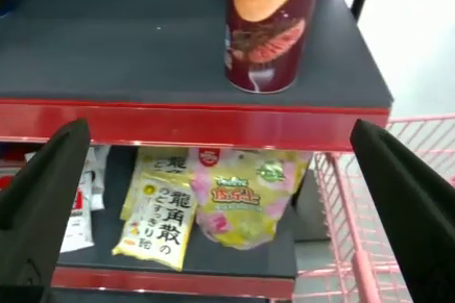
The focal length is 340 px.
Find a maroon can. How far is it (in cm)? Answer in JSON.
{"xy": [272, 17], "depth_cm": 23.9}
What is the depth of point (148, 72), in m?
0.32
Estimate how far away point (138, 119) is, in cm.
29.7
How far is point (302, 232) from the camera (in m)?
1.17
